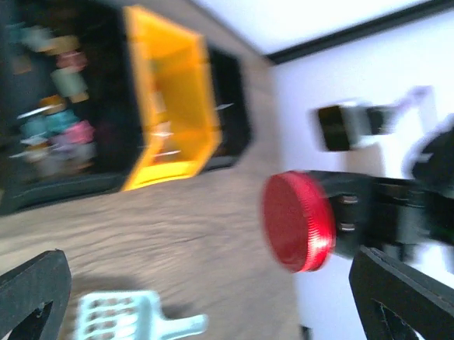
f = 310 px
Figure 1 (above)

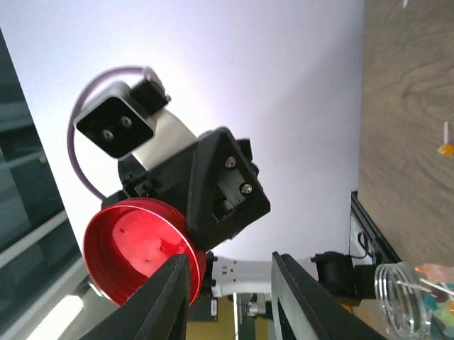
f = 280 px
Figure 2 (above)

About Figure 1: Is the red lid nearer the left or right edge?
right
